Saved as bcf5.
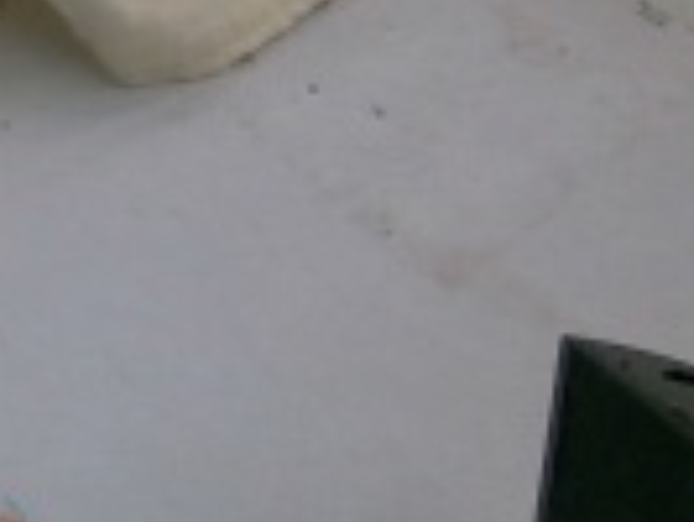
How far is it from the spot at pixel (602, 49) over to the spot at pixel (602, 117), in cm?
2.4 centimeters.
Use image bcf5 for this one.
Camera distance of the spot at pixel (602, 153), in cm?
24.8 centimeters.
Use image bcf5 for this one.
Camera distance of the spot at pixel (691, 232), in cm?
23.7 centimeters.
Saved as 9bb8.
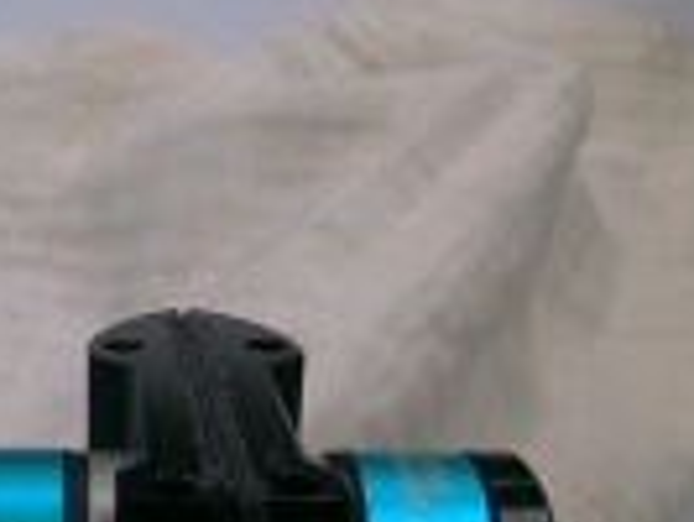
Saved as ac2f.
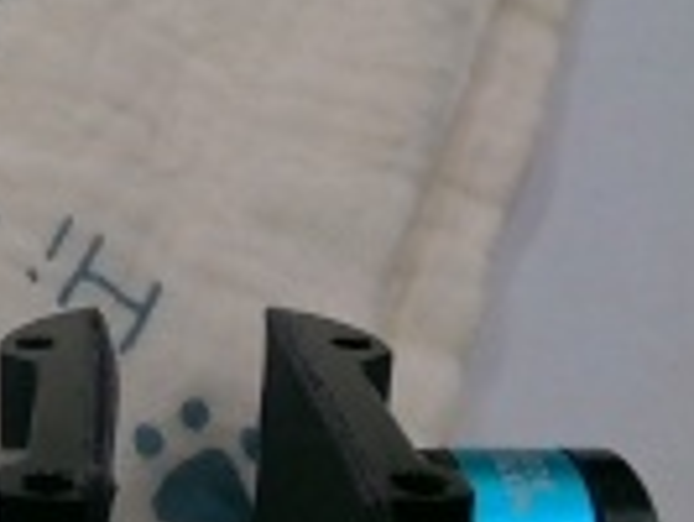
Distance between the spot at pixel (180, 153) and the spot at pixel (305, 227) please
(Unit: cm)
1.8 centimeters.
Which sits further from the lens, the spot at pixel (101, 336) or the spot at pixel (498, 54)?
The spot at pixel (498, 54).
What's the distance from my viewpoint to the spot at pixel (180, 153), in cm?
14.4 centimeters.
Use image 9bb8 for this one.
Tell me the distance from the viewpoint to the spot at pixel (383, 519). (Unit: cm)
8.4 centimeters.
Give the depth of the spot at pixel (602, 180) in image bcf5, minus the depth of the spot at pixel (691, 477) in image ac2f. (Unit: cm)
10.1 centimeters.
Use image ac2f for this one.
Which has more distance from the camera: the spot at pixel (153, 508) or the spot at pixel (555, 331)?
The spot at pixel (555, 331).
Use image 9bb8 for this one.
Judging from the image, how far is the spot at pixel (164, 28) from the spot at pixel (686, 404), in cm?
19.0 centimeters.
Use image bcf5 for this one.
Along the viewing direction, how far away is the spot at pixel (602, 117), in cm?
25.7 centimeters.
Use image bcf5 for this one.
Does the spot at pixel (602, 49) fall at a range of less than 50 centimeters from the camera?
Yes.
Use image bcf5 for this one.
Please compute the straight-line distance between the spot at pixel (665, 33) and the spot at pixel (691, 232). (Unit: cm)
6.4 centimeters.
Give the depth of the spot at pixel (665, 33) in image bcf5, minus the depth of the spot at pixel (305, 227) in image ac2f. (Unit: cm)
13.8 centimeters.
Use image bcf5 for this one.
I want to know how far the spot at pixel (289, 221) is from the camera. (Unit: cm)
21.9 centimeters.
